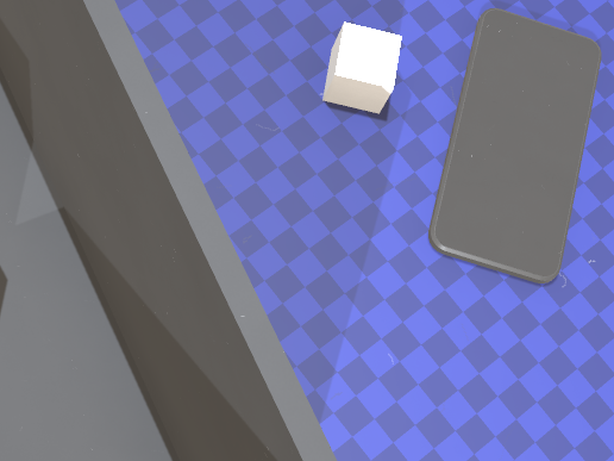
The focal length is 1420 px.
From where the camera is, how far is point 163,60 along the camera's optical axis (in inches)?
30.09

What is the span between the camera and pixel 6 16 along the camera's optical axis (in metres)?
0.672

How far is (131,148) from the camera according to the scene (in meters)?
0.540

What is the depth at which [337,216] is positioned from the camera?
0.753m

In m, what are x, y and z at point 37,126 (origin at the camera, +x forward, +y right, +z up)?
(0.707, -0.134, 0.051)

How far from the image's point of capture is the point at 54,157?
69.7cm

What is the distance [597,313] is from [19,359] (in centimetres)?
30.5

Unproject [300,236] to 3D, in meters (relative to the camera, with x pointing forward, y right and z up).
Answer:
(0.746, -0.003, -0.003)

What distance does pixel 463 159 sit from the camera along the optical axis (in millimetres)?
770

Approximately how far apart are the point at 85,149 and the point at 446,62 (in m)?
0.256

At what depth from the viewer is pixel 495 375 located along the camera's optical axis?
740mm

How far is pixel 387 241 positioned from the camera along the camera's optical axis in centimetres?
75.4

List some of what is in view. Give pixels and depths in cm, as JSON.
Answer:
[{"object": "phone", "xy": [517, 147], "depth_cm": 77.9}, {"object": "block", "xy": [362, 68], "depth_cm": 74.9}]
